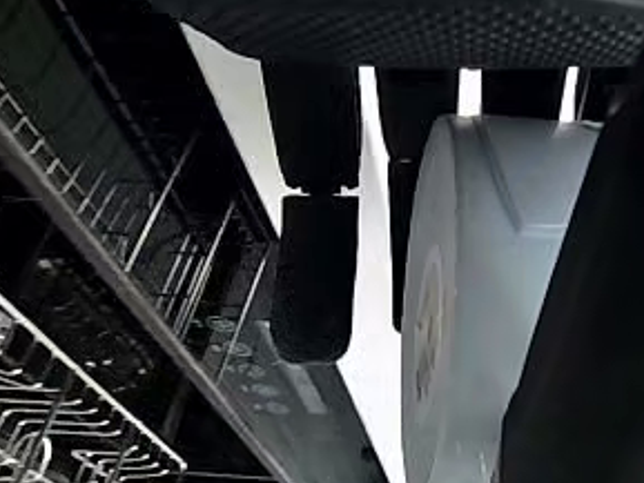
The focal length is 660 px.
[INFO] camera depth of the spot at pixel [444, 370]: 9.3 centimetres.
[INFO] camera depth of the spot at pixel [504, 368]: 8.6 centimetres.
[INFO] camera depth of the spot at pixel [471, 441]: 8.9 centimetres.
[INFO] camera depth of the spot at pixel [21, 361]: 47.4 centimetres.
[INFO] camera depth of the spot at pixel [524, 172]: 9.7 centimetres.
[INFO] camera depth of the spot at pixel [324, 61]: 9.2 centimetres.
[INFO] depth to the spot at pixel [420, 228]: 12.4 centimetres.
